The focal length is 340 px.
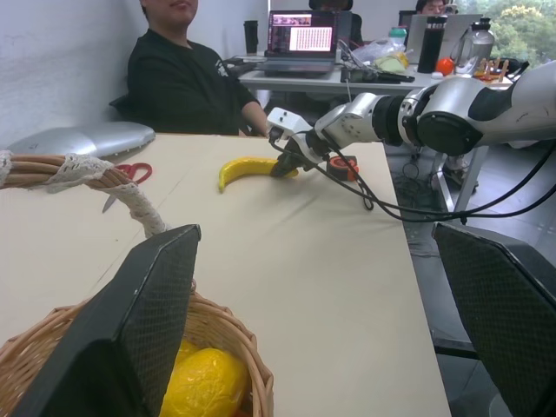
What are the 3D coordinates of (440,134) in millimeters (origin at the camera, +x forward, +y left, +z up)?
(384, -189, 86)

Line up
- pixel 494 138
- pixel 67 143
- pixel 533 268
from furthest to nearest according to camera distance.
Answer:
pixel 67 143 > pixel 494 138 > pixel 533 268

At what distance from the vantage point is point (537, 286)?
0.064 m

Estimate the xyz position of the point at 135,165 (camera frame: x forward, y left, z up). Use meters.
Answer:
(0.735, 0.295, 0.096)

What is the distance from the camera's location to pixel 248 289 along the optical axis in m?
0.406

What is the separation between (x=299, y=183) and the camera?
0.619 m

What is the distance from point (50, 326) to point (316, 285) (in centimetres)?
26.6

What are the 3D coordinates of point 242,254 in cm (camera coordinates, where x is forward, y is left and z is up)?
(46.0, 4.0, -6.0)

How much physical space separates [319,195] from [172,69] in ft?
2.633

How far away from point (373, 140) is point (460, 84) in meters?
0.139

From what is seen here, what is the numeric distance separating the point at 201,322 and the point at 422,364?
8.30 inches

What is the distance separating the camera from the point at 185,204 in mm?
584

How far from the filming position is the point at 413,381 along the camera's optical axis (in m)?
0.306

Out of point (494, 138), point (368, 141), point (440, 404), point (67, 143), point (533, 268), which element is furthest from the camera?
point (67, 143)

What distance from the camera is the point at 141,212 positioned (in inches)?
7.90

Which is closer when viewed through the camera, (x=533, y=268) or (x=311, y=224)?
(x=533, y=268)

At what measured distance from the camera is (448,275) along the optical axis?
0.093m

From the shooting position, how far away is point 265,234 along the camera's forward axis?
498 millimetres

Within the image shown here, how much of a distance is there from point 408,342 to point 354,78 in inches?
52.90

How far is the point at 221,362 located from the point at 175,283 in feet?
0.577

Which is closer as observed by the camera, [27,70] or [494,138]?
[494,138]

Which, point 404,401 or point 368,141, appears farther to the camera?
point 368,141

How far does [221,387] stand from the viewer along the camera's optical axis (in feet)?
0.723
